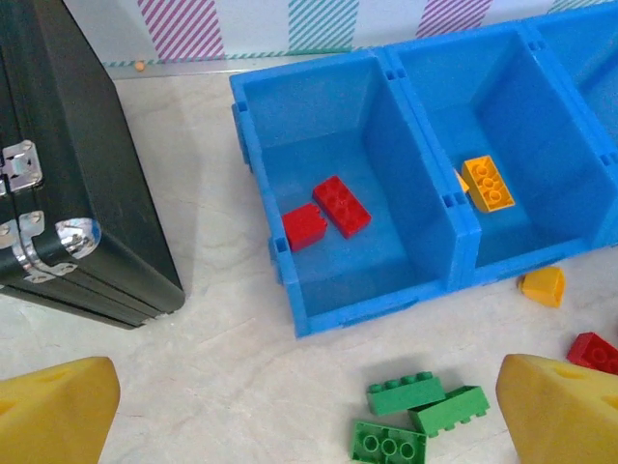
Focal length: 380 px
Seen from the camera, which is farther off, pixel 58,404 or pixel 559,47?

pixel 559,47

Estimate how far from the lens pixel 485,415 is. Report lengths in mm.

358

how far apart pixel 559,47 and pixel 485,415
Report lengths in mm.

407

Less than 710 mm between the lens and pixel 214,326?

Yes.

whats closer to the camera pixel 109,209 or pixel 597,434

pixel 597,434

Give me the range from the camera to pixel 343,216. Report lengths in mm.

400

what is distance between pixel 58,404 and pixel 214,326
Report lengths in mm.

315

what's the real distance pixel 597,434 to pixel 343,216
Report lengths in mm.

340

